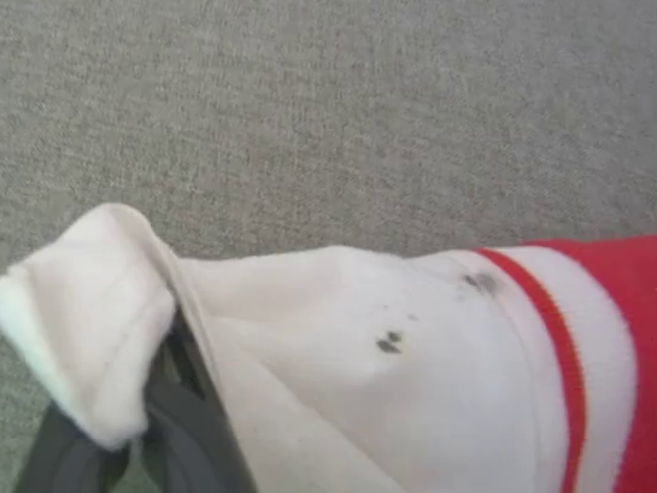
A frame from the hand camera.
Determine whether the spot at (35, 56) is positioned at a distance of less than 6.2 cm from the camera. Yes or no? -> No.
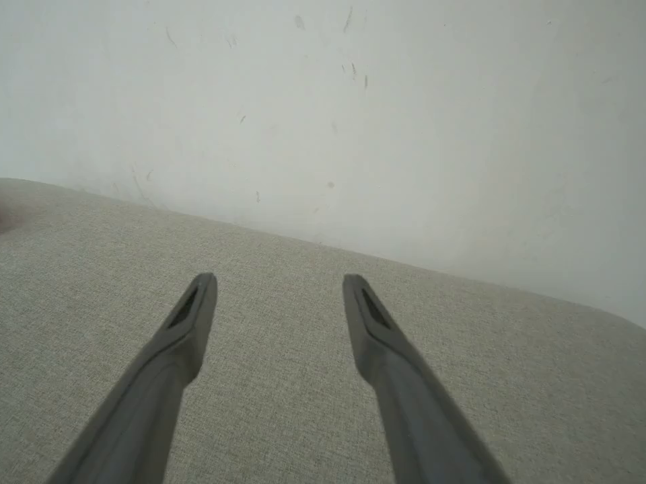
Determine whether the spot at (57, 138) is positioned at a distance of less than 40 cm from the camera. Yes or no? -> No.
